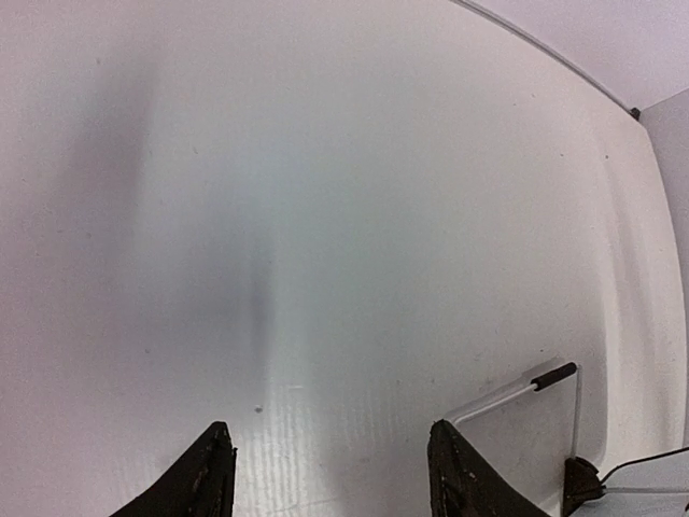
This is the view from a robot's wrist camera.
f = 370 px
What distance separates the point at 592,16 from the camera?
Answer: ~358 millimetres
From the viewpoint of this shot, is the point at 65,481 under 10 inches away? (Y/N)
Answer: Y
